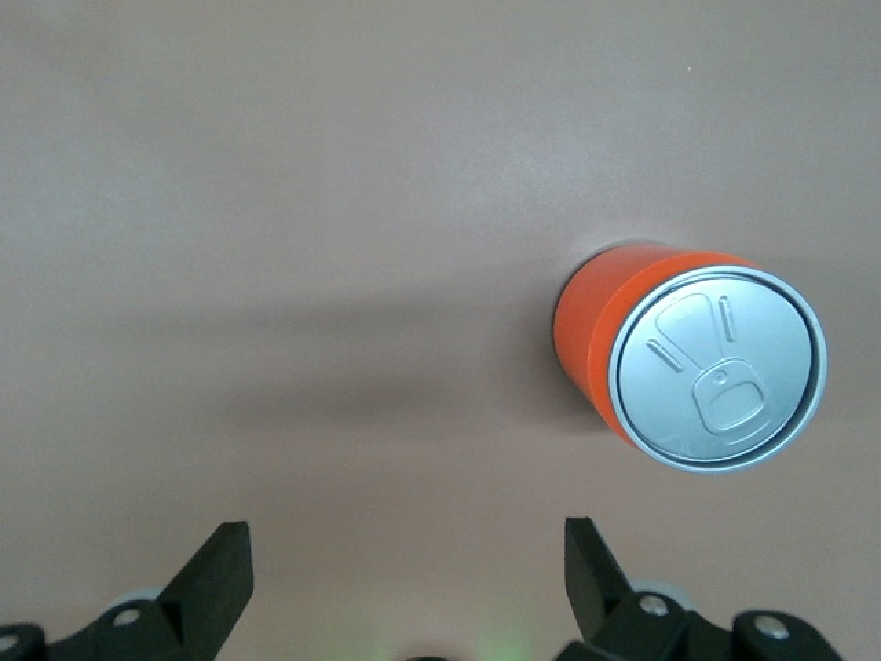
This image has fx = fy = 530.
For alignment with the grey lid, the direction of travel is right.
